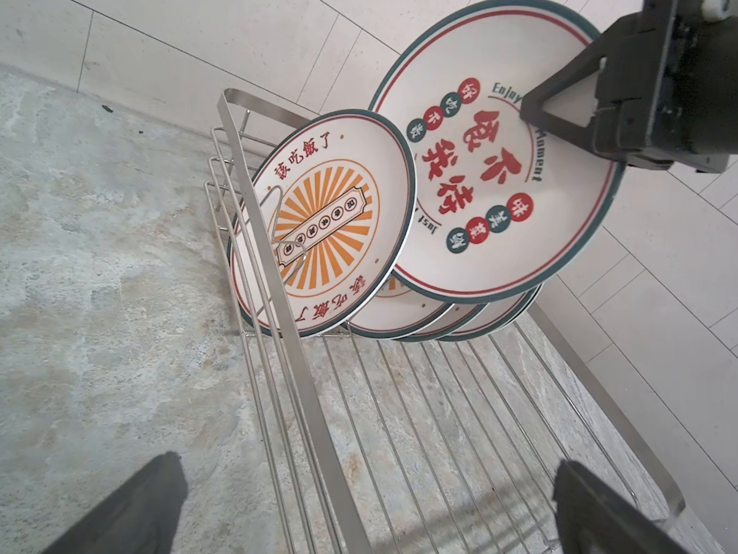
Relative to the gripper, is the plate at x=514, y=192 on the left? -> No.
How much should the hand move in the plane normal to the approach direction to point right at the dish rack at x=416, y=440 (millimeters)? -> 46 mm to the right; 209 mm down.
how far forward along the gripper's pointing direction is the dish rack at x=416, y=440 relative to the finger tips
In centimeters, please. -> Roughly 17.8 cm.
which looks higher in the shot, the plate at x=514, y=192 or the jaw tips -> The plate at x=514, y=192.
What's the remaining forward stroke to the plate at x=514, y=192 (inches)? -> Roughly 7.8 in.
